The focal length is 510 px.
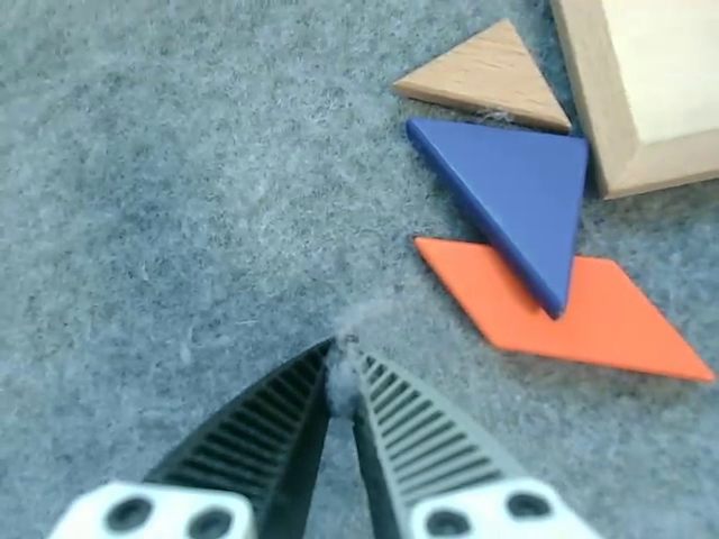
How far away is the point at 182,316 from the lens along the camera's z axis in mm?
155

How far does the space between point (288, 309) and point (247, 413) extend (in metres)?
0.049

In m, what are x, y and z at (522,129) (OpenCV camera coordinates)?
(0.043, -0.036, 0.132)

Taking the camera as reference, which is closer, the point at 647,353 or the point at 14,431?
the point at 647,353

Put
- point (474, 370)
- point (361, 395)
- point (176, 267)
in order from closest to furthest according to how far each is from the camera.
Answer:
point (361, 395), point (474, 370), point (176, 267)

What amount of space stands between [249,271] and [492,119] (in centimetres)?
8.1

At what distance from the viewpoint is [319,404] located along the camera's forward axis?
4.43 inches

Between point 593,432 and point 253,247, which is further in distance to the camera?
point 253,247

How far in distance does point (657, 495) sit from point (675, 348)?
1.41 inches

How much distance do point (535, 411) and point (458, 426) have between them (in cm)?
4.2

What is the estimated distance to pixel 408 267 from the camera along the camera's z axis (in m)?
0.140

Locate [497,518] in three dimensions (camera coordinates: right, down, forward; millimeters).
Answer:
(20, 36, 73)

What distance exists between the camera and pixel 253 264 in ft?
0.496

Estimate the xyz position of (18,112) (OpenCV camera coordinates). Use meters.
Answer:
(-0.122, -0.055, 0.181)

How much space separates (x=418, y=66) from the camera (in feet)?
0.481

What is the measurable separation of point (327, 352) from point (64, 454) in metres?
0.097

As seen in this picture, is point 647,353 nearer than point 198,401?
Yes

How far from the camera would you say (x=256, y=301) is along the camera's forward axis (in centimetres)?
14.9

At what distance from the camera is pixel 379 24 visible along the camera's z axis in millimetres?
151

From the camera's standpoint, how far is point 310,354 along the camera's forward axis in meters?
0.123

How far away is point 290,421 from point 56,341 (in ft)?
0.346

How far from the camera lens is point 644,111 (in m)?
0.128

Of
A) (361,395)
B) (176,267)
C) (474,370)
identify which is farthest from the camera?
(176,267)
